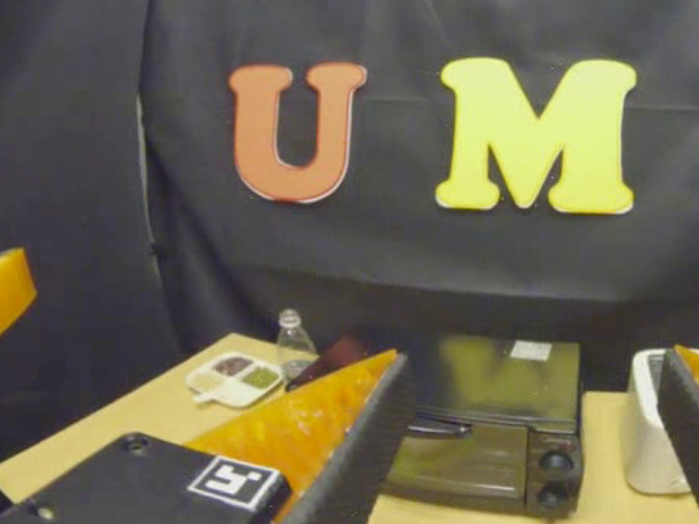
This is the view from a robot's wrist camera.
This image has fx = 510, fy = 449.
What distance separates the oven at (x=491, y=441) from the surface at (x=379, y=296)? Tell me briefly. -> Best guess: 49.5 centimetres.
Depth reading at the surface at (x=640, y=409)? Answer in a sentence. -> Its depth is about 50.5 centimetres.
What distance separates the oven at (x=491, y=441) from the camera? Answer in a sentence. -> I'd say 48.8 centimetres.
How far off is the surface at (x=305, y=288) from the surface at (x=213, y=110)? Answer in a sentence. -> I get 46.5 centimetres.
Estimate how far from the lens the surface at (x=260, y=355) is. Answer in a sentence. -> The camera is 98.3 centimetres from the surface at (x=260, y=355).
What's the range from the camera to the surface at (x=255, y=341)? Answer in a sentence. -> Its depth is about 105.9 centimetres.
I'd like the distance from the camera to the surface at (x=305, y=288). Tell me briefly. -> Roughly 102.6 centimetres from the viewpoint.
